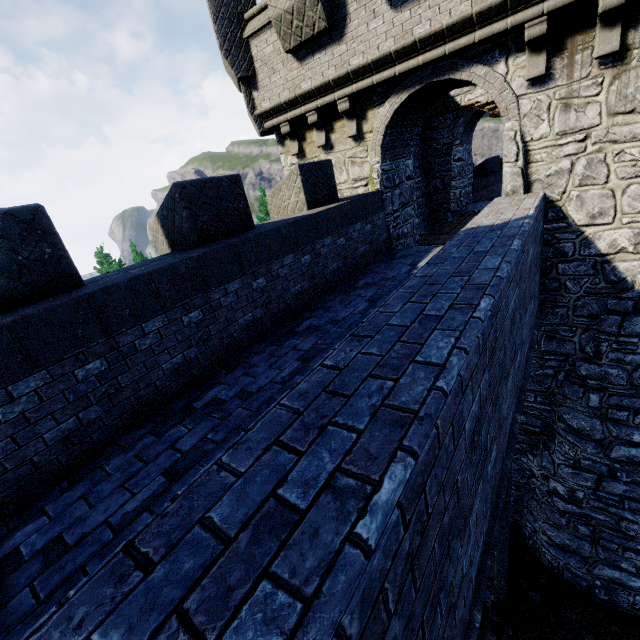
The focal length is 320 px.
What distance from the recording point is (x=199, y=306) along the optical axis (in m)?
4.53

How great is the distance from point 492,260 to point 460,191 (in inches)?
513

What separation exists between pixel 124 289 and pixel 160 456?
1.93m

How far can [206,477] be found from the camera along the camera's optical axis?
5.20 ft

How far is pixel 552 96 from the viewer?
609 centimetres

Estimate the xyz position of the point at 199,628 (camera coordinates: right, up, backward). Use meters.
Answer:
(-0.38, -0.98, -1.02)

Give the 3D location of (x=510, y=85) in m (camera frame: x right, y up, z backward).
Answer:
(3.78, 4.65, -6.35)

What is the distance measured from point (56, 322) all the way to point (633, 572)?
13.8 meters

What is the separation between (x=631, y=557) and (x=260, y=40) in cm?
1655

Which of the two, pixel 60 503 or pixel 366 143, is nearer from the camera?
pixel 60 503

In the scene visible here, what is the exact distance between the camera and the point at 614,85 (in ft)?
18.4

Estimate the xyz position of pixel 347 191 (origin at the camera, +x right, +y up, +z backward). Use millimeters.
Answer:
(802, 3746, -9328)

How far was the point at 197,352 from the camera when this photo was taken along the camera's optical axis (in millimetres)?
4551

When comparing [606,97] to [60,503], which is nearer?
[60,503]

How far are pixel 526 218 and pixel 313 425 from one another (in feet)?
16.5

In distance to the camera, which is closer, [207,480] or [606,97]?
[207,480]

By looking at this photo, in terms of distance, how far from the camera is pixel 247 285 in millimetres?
5184

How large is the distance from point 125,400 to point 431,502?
3647 millimetres

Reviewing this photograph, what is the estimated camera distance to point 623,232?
20.9 ft

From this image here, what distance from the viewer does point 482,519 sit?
299 centimetres

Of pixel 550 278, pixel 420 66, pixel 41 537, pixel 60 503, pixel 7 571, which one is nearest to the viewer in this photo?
pixel 7 571

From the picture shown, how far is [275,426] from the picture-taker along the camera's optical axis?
5.96ft

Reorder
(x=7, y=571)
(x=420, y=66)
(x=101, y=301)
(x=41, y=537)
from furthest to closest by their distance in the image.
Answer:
(x=420, y=66) > (x=101, y=301) > (x=41, y=537) > (x=7, y=571)
